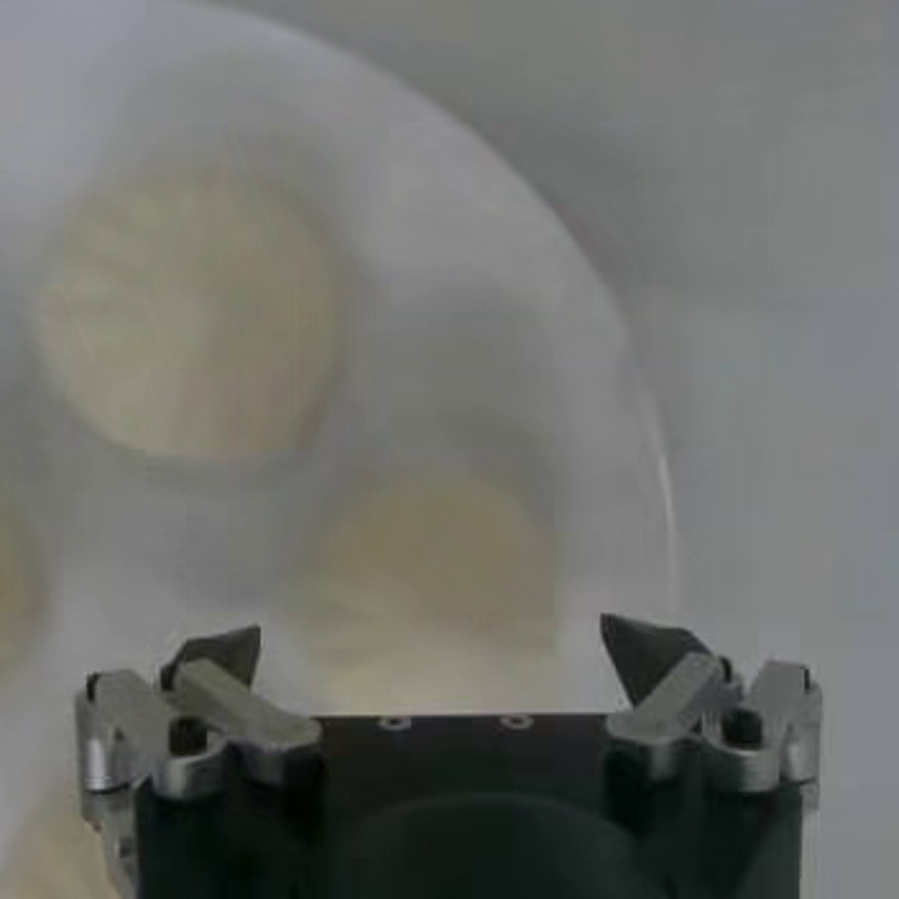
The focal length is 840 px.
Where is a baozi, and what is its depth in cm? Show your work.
Pixel: (430, 558)
Endpoints: (304, 594), (554, 586)
Apparent span = √((554 - 304)² + (594 - 586)²) = 250 px
True span ≈ 7.9 cm
Depth = focal length · true span / apparent span = 840 · 7.9 / 250 = 26.5 cm
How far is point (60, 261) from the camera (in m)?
0.226
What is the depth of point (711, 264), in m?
0.295
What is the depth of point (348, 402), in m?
0.253
